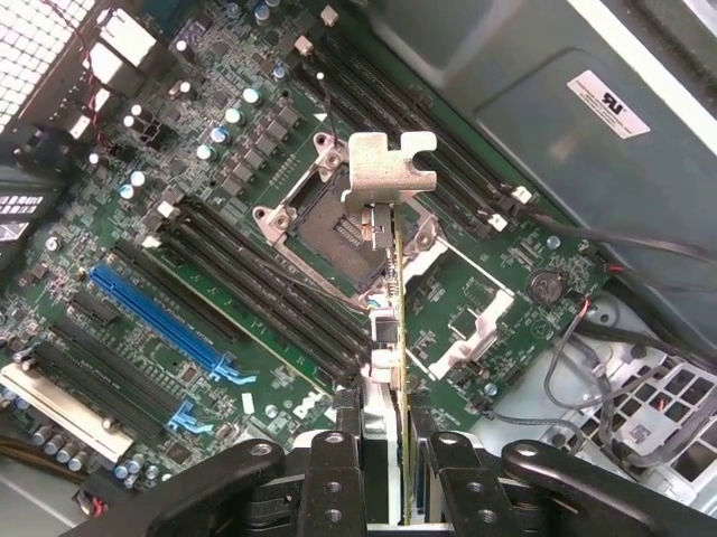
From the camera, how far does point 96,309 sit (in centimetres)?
26.2

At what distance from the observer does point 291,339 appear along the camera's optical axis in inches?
10.52

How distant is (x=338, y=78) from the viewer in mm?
250

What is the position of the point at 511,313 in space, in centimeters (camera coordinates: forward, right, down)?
(27.9, 9.7, 2.5)

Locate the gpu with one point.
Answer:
[400, 337]

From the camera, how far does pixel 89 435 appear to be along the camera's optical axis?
0.264 metres

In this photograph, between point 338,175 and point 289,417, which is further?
point 289,417

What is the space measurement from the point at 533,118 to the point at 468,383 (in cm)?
16.3

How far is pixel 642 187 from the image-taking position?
0.183 metres

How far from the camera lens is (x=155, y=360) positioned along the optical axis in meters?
0.273

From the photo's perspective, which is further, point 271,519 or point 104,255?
point 104,255

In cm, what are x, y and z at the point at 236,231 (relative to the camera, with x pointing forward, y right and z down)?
(25.9, -7.1, -2.5)

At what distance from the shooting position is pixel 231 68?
0.249m

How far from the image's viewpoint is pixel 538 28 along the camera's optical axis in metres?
0.148

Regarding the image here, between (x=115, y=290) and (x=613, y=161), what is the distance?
26.6 centimetres

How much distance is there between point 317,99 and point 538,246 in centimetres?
16.0

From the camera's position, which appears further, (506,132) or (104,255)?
(104,255)

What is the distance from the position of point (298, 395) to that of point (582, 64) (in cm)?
22.9

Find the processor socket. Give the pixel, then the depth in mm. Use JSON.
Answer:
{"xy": [337, 229], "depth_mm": 263}
